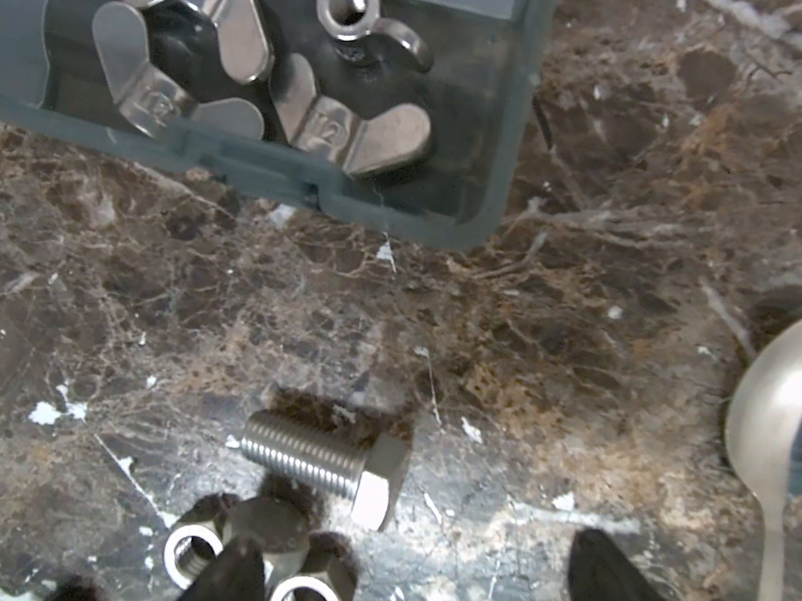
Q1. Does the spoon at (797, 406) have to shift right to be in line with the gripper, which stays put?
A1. no

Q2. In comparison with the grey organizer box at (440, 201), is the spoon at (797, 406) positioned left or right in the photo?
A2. right

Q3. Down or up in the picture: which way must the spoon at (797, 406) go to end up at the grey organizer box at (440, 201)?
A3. up

